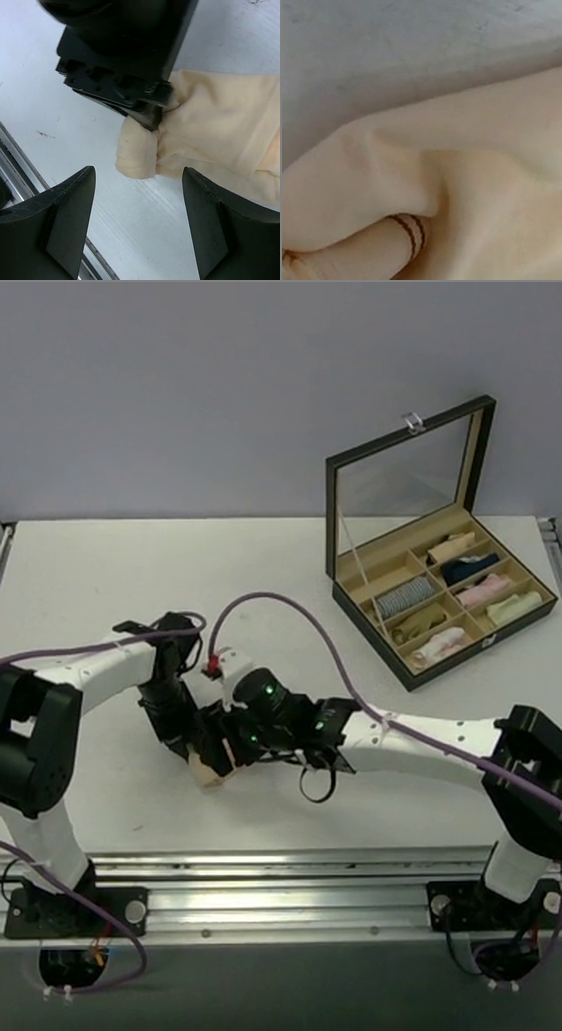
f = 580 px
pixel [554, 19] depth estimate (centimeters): 10.9
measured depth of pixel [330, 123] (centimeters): 11.8
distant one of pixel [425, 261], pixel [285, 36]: pixel [425, 261]
